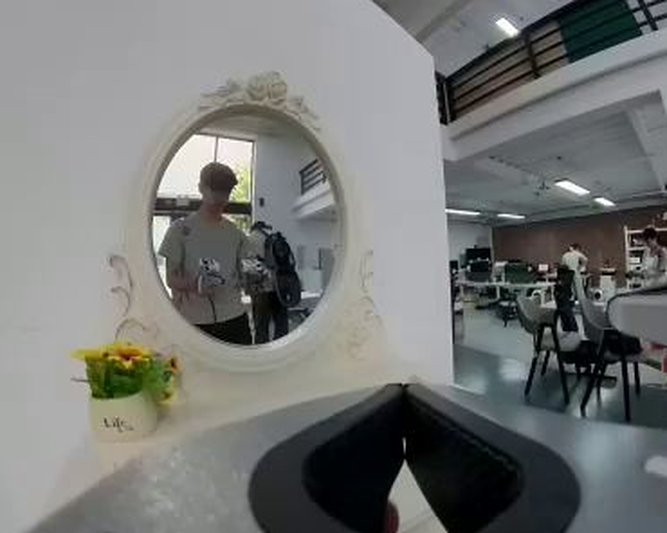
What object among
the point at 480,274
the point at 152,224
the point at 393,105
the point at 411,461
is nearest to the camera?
the point at 411,461

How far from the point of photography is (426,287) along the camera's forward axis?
2.901ft

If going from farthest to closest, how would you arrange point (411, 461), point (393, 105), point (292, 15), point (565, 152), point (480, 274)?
point (480, 274)
point (565, 152)
point (393, 105)
point (292, 15)
point (411, 461)

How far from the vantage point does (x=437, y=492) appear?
0.261 ft

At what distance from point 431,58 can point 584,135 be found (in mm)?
3150

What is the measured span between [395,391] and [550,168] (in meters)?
5.121

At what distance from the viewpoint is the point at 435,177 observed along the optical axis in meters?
0.924

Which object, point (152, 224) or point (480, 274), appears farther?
point (480, 274)

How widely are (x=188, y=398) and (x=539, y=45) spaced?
3991 mm

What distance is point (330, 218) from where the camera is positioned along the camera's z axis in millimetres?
738

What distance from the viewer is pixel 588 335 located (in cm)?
138.6

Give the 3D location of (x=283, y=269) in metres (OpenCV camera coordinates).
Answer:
(-0.123, 0.007, 0.689)

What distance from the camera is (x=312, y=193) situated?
718 mm

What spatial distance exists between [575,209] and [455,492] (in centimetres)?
587.6

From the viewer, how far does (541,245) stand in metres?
4.162

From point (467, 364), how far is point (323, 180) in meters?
2.707

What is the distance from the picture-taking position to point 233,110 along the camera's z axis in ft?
1.961

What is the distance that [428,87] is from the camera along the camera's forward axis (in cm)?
92.6

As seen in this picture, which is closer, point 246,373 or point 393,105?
point 246,373

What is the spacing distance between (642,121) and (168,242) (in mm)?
3729

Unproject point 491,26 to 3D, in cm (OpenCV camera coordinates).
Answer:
(267.0, -457.6, 343.9)

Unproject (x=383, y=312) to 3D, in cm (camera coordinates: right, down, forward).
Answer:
(14.2, 13.7, 78.6)

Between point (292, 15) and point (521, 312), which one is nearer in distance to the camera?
point (292, 15)
